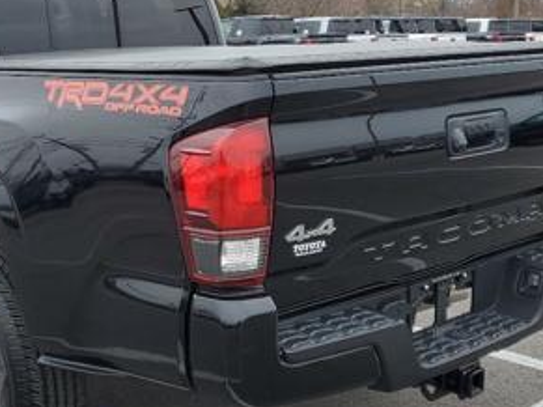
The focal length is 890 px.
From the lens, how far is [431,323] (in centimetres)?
299

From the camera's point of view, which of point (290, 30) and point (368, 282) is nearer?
point (368, 282)

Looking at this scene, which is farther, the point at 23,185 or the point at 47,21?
the point at 47,21

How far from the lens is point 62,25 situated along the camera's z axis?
394 centimetres

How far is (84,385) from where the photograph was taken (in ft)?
9.72

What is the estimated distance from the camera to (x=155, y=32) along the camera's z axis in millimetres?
4382

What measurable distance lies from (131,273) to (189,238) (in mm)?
262

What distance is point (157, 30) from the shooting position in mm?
4391

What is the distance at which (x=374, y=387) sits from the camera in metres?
2.62

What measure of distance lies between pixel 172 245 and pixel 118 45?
2.05m

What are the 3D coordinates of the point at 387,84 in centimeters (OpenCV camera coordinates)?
(32, -34, 259)

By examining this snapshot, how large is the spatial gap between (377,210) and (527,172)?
817mm

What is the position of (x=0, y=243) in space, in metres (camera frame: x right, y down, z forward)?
(-0.87, 0.13, 2.80)

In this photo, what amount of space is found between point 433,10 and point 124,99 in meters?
82.8

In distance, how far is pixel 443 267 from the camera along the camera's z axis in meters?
2.97

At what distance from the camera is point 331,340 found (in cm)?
247

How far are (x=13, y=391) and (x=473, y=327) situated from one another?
1.51 metres

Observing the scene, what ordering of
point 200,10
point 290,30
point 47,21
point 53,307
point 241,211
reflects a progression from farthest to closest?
point 290,30
point 200,10
point 47,21
point 53,307
point 241,211

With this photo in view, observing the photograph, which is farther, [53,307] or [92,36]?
[92,36]

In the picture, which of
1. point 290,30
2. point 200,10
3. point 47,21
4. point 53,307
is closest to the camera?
point 53,307

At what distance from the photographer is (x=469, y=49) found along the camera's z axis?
300 cm

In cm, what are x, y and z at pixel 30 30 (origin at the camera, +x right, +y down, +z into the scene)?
(-105, -76, 383)

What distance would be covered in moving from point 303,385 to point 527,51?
1.50 metres
